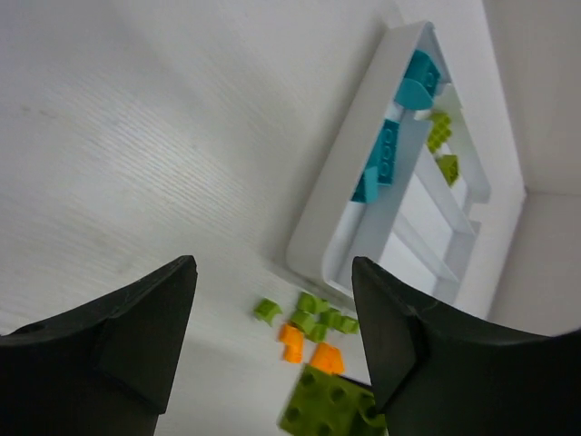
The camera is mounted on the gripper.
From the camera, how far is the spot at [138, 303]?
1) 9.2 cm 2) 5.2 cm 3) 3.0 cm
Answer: 1)
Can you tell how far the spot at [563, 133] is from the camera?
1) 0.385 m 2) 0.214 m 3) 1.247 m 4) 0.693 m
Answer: 4)
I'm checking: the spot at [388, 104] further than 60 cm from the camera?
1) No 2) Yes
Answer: 1)
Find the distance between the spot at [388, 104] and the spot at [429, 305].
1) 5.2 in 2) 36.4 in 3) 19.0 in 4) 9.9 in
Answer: 4)
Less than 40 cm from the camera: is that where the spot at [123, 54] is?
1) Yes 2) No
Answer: 1)
